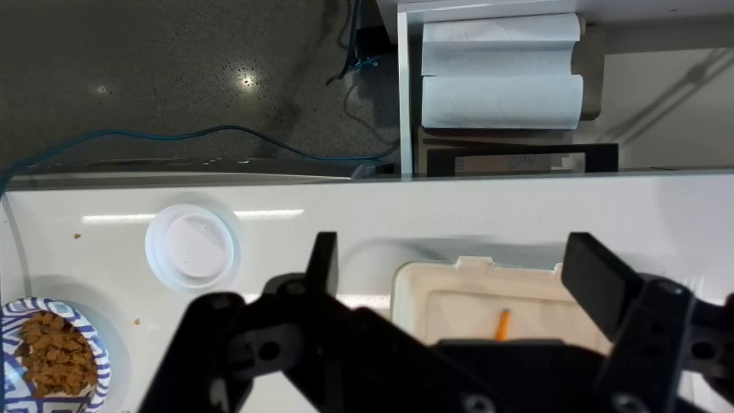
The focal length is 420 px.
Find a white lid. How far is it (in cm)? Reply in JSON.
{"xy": [192, 253], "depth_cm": 44.4}
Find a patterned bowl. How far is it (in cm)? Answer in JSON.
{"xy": [57, 350], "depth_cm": 47.0}
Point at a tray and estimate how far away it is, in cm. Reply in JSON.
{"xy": [452, 315], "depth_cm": 41.3}
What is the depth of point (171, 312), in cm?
45.9
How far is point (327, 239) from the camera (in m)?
0.148
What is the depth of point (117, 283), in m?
0.465
